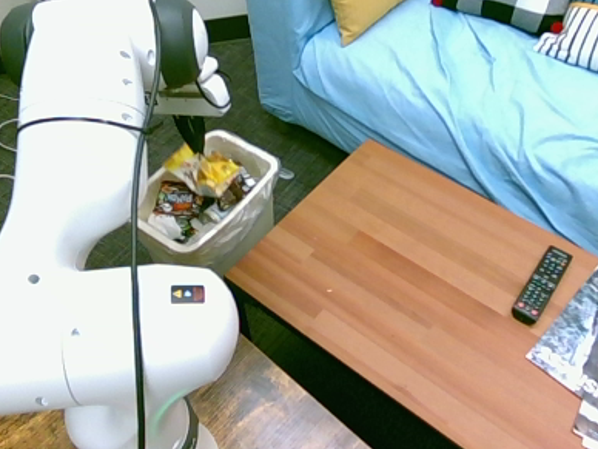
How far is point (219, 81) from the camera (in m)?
1.16
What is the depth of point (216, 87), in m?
1.15
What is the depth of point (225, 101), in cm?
117.4
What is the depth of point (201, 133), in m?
1.25
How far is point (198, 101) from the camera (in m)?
1.17
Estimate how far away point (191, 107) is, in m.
1.19
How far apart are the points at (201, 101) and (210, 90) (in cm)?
4.3
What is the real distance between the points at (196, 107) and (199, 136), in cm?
8.5
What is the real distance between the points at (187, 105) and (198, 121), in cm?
4.8
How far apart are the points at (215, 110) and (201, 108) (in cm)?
3.2
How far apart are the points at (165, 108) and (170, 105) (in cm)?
1.6
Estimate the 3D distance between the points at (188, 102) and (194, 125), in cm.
5.9
